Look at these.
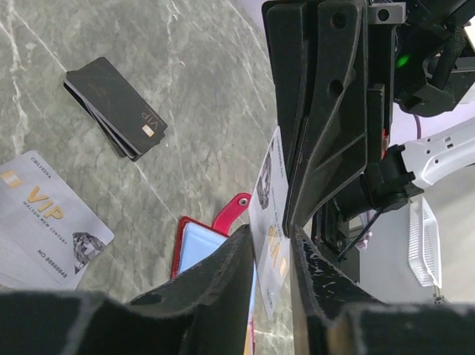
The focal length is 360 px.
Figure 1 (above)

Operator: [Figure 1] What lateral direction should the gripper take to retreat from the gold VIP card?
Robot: right
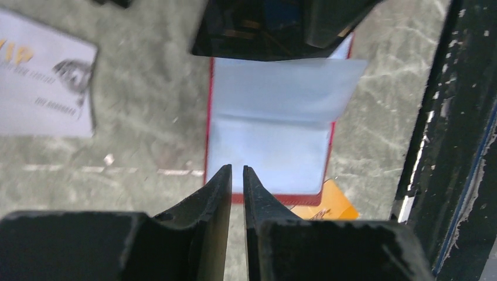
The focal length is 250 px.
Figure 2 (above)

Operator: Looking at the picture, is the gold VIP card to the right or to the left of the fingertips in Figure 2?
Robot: left
